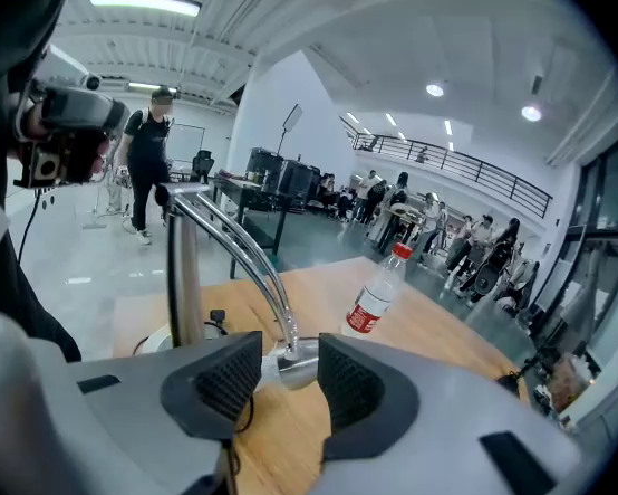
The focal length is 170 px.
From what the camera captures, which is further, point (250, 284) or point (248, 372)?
point (250, 284)

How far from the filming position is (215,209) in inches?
4.67

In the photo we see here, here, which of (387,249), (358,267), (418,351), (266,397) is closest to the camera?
(266,397)

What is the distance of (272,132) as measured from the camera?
2.49 m

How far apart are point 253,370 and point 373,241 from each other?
11.637 feet

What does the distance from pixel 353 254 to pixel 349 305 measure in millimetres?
2207

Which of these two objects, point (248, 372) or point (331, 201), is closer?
point (248, 372)

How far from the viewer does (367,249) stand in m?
2.95

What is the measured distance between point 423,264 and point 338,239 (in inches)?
78.55

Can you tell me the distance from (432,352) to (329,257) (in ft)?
6.29

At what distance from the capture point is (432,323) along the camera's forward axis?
1.629 ft

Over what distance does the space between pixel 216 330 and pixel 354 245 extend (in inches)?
115.31

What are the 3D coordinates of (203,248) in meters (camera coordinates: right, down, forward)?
(-1.324, 0.004, 1.883)

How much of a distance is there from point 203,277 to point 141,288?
59.3cm

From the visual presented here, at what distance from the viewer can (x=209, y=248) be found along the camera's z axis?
6.305 feet

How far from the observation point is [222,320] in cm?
27.1

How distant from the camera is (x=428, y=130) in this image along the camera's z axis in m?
3.61

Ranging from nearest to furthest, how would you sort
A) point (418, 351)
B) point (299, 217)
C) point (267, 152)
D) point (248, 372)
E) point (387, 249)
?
point (248, 372)
point (418, 351)
point (267, 152)
point (387, 249)
point (299, 217)

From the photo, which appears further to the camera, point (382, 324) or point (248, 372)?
point (382, 324)

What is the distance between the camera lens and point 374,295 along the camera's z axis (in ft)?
1.00

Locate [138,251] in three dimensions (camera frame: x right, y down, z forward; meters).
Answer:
(-1.914, 0.028, 1.363)

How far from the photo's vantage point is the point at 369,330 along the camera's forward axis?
0.33m

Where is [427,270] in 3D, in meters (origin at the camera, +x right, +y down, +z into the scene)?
(2.358, 0.437, 3.005)
